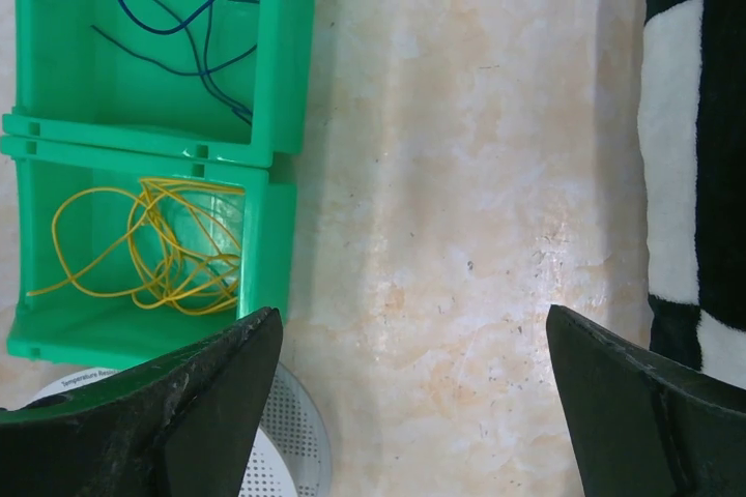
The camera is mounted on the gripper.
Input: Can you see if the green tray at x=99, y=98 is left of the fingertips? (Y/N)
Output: Y.
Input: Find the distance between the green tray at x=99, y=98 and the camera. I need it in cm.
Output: 29.7 cm.
